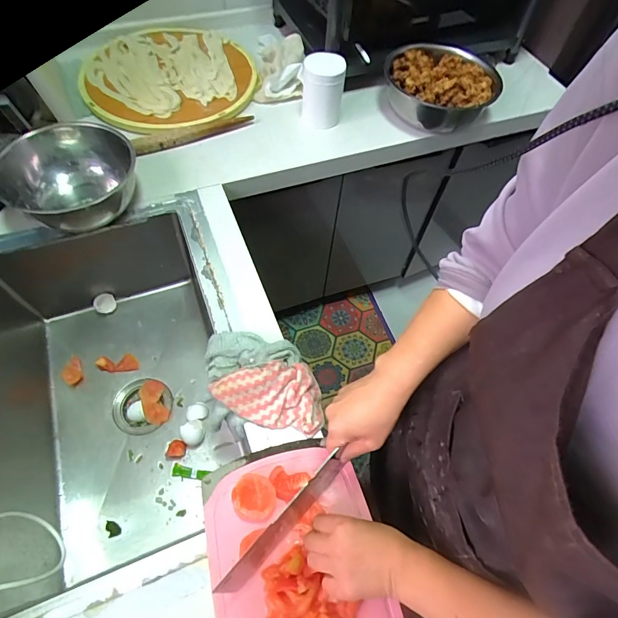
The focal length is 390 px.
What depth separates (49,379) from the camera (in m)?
0.77

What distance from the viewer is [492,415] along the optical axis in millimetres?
272

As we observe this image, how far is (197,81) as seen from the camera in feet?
2.82

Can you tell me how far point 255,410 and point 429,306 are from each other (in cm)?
28.1

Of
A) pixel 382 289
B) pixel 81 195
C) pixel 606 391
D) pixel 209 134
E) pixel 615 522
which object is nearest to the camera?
pixel 615 522

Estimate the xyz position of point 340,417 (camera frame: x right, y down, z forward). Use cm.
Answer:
(3.5, 11.9, 42.9)

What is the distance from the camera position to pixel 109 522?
662mm

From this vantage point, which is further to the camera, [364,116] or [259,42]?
[259,42]

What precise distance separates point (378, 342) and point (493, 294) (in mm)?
1175

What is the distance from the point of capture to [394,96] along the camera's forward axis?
87.6 centimetres

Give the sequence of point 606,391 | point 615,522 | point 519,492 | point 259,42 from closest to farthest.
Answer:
point 615,522 → point 606,391 → point 519,492 → point 259,42

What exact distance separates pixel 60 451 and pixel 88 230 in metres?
0.40

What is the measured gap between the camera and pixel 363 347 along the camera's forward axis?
1.44 m

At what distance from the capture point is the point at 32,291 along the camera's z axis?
781 millimetres

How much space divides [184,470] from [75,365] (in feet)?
1.00

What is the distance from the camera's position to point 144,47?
932 mm

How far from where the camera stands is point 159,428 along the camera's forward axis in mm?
746

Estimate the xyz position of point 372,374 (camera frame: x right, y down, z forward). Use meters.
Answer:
(0.071, 0.073, 0.437)

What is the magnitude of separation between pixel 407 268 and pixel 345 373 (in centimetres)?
43.9

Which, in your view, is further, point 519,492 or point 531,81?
point 531,81

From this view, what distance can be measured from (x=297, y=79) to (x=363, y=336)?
86.9 centimetres

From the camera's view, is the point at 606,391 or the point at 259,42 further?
the point at 259,42

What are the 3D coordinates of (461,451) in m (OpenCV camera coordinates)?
(0.138, 0.129, 0.355)
